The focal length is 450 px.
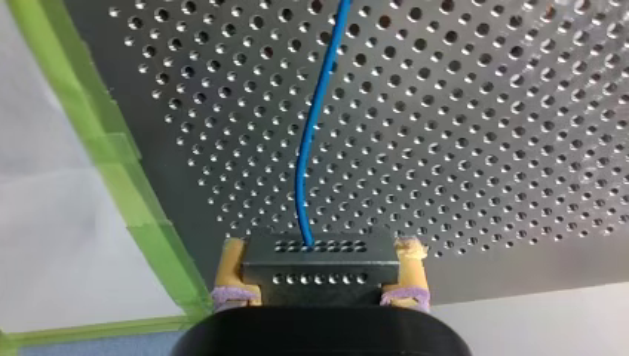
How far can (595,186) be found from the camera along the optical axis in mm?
351

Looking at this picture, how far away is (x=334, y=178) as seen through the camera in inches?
14.28

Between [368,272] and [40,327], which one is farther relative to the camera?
[40,327]

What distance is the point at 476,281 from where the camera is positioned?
0.419 m

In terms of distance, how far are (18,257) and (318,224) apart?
0.312 m

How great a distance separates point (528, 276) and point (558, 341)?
12.0 cm

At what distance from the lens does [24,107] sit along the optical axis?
1.139ft

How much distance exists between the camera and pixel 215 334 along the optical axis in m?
0.079

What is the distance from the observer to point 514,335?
0.475 meters

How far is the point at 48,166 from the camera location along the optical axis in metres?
0.380

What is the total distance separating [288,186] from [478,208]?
158 millimetres

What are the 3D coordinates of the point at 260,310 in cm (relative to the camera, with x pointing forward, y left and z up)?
(8.4, 1.1, -2.3)

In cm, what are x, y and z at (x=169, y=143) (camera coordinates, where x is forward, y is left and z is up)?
(35.4, 11.6, 3.8)

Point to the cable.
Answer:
(312, 126)

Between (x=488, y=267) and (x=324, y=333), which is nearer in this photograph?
(x=324, y=333)

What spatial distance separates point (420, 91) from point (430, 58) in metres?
0.024

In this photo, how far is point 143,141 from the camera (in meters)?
0.355

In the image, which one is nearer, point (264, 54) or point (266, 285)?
point (266, 285)

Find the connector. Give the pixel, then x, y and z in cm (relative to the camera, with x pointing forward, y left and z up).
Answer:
(319,270), at (11.3, -0.1, -2.0)
